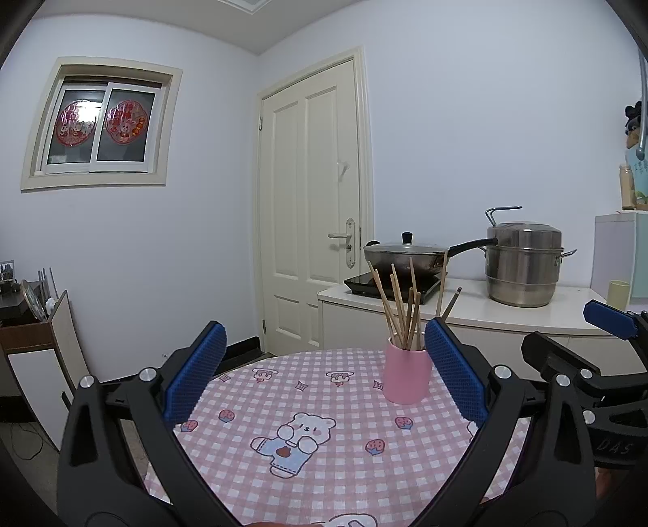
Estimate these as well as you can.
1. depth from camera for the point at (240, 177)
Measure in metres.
1.718 metres.
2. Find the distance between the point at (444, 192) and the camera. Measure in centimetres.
99.4 centimetres.
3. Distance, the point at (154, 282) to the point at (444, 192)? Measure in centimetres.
166.0 centimetres.
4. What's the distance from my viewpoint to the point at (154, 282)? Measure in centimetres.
126.7 centimetres.
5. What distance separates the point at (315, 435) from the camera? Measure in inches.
11.2 inches.
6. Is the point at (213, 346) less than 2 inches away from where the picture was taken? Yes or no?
No.
